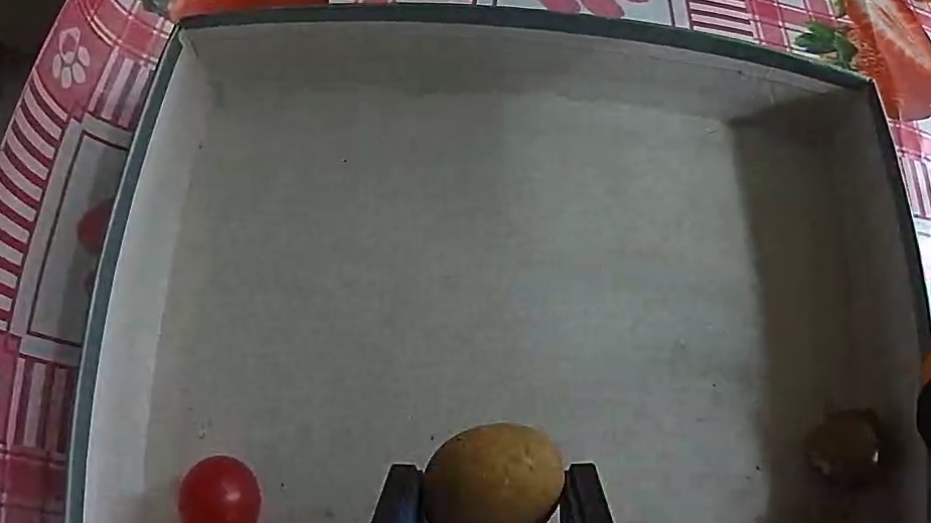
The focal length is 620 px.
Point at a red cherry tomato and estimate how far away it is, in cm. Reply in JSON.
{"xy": [221, 496], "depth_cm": 12.9}
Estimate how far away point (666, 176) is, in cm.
17.7
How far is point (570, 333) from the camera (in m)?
0.162
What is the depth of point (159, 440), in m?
0.149
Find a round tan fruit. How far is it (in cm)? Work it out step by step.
Location: (495, 482)
Edge pixels: (423, 490), (562, 490)
Size in pixels = 562 − 423 = 139 px
True size ≈ 2.5 cm
Distance from the camera = focal length × true size / size in pixels = 620 × 2.5 / 139 = 11.2 cm
